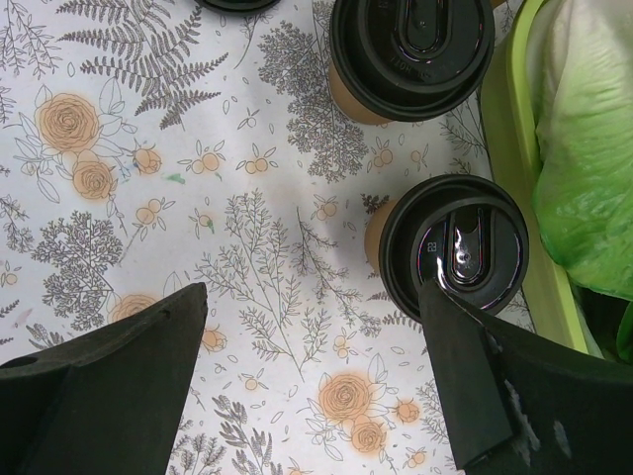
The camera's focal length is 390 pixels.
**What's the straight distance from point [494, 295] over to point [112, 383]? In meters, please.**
0.193 meters

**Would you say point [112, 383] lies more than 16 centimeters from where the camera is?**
no

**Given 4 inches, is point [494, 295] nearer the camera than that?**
no

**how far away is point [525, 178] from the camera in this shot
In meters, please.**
0.241 meters

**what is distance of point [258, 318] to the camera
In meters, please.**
0.299 meters

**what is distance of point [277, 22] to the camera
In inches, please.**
11.0 inches

